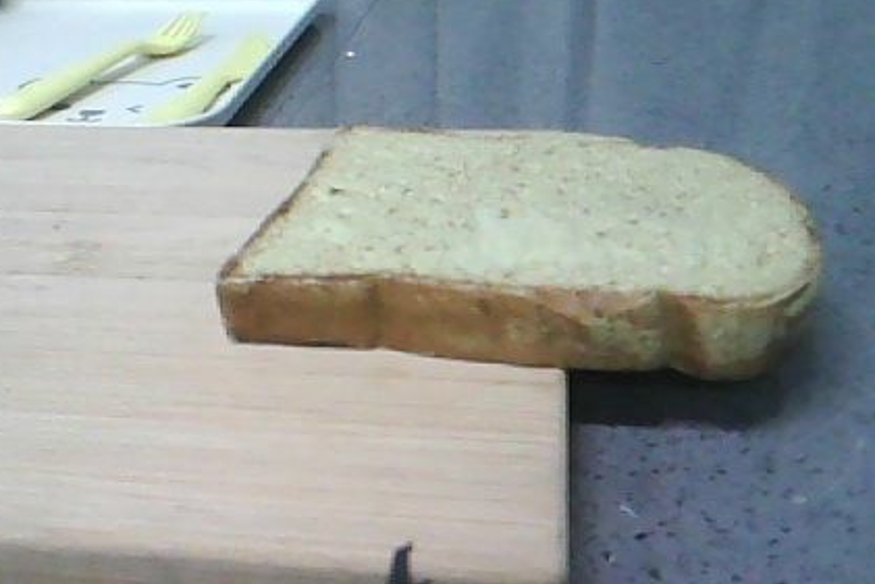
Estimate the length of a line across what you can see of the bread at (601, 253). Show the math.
Physical span: about 13.8 cm
Opposite edges: (261, 224), (816, 272)
Span in pixels = sqrt((816 - 261)^2 + (272 - 224)^2) = 557 px
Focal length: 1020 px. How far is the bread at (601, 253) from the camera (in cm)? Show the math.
Depth = focal length * physical span / span in pixels = 1020 * 13.8 / 557 = 25.3 cm
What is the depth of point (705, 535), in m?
0.214
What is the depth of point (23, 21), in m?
0.611
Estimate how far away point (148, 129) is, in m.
0.397
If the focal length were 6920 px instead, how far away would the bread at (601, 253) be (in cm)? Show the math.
Depth = focal length * physical span / span in pixels = 6920 * 13.8 / 557 = 171.4 cm
